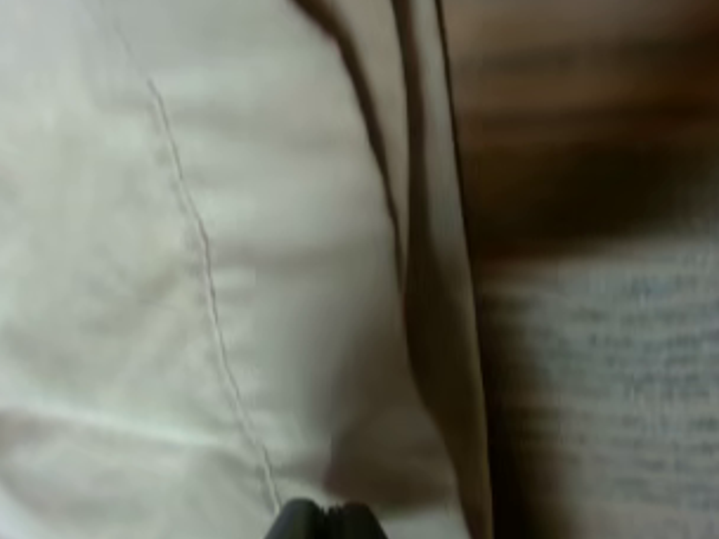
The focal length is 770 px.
Q: In this picture, how far from the camera is the spot at column 609, row 469?
A: about 0.12 metres
Q: In this picture, how far from the camera is the spot at column 663, row 393?
A: about 0.10 metres
Q: In this picture, how far from the camera is the spot at column 483, row 478?
A: about 0.12 metres
Q: In this picture, how far from the camera is the spot at column 561, row 447?
A: about 0.12 metres
Q: In this picture, how far from the camera is the spot at column 55, row 332?
A: about 0.12 metres
Q: In this picture, how far from the camera is the spot at column 13, row 239?
A: about 0.11 metres
Q: How far does the camera sit from the spot at column 223, row 365?
A: about 0.11 metres
Q: I'd like to know the distance between the spot at column 609, row 469 and the spot at column 55, row 332.
A: about 0.09 metres
